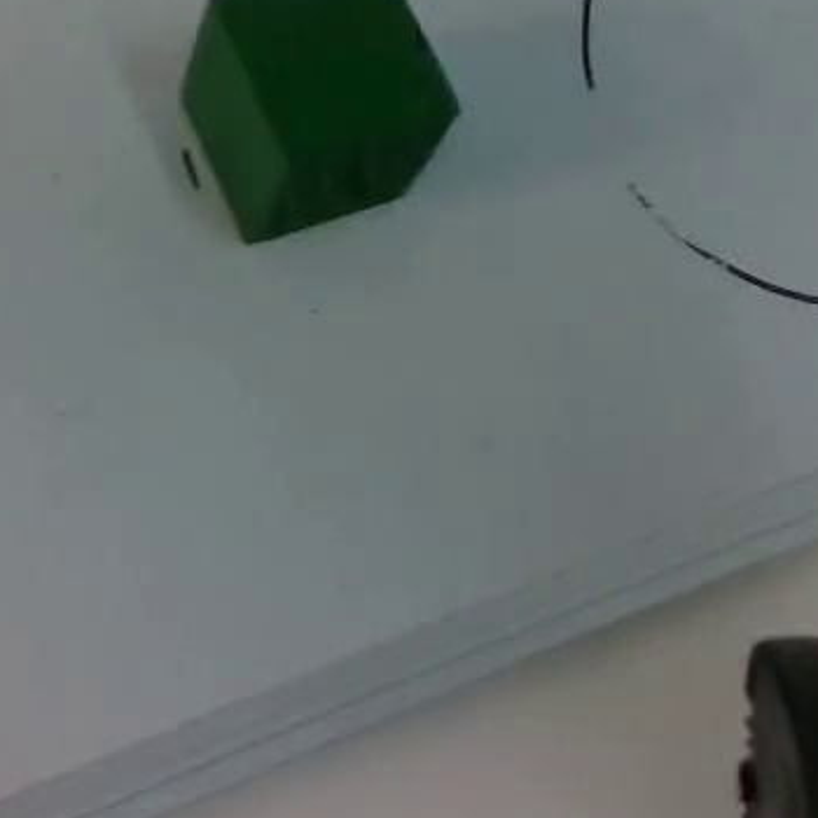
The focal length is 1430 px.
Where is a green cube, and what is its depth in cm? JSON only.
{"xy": [321, 96], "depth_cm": 34.7}
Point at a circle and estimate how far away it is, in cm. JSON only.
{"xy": [800, 89], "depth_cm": 45.5}
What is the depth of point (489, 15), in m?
0.44
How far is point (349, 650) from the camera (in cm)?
35.2
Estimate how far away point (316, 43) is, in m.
0.35
